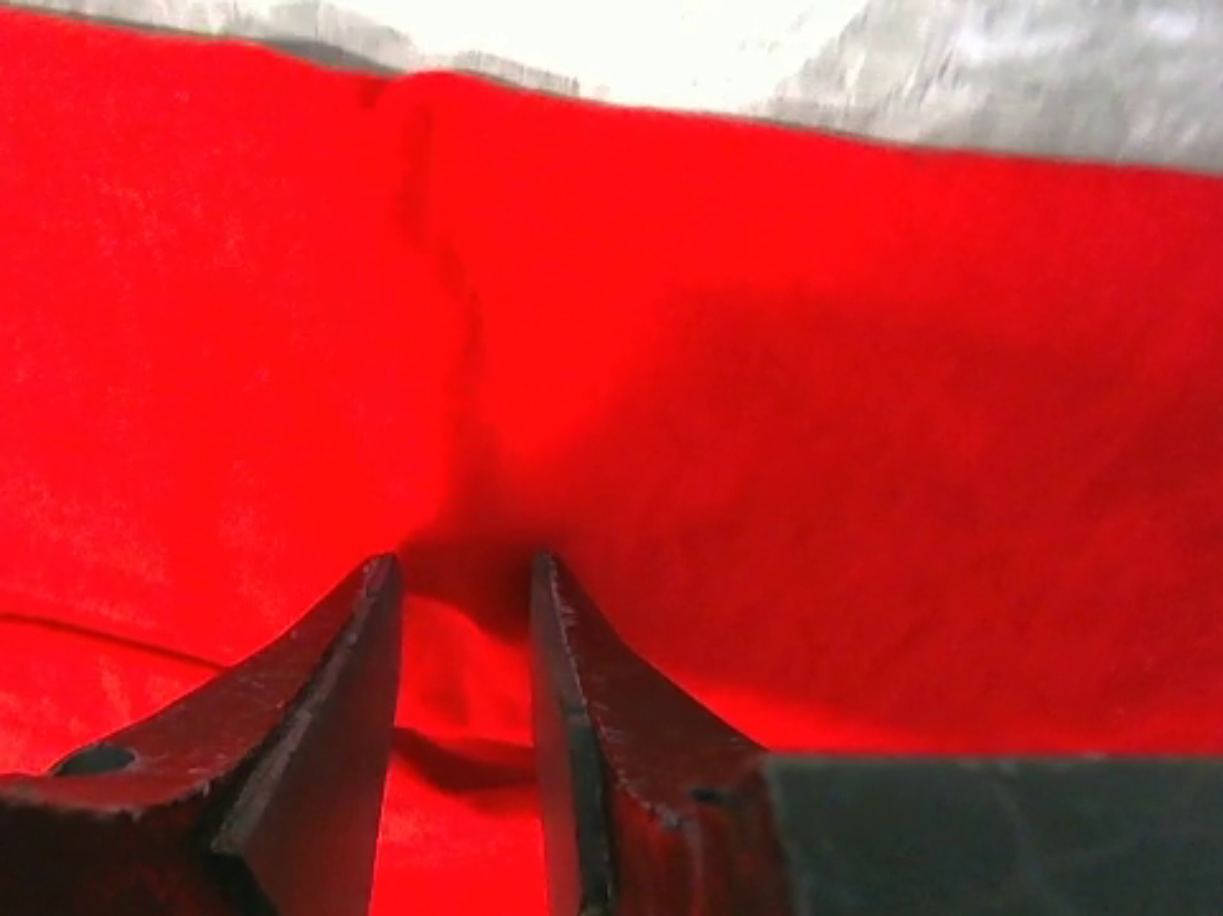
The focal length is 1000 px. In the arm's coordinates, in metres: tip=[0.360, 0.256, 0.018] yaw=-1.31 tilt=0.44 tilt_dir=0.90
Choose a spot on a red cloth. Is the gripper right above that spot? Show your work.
Red cloth: pixel (80, 334)
Where the gripper would land: (462, 582)
Error right in the picture ≈ -0.061 m
Error up in the picture ≈ 0.032 m
Picture right, in the arm's axes = (cos(yaw), sin(yaw)) = (cos(-1.31), sin(-1.31)) = (0.258, -0.966)
Picture up, in the arm's axes = (-sin(yaw), cos(yaw)) = (0.966, 0.258)
Move = error right × picture right + error up × picture up = -0.061 × (0.258, -0.966) + 0.032 × (0.966, 0.258) = (0.015, 0.067) m
Target = tip + move = (0.360, 0.256) + (0.015, 0.067) = (0.375, 0.323) m
Distance to move = √(0.015² + 0.067²) = 0.069 m
Lined up (within 0.02 m)? 0.069 ≥ 0.02, so no
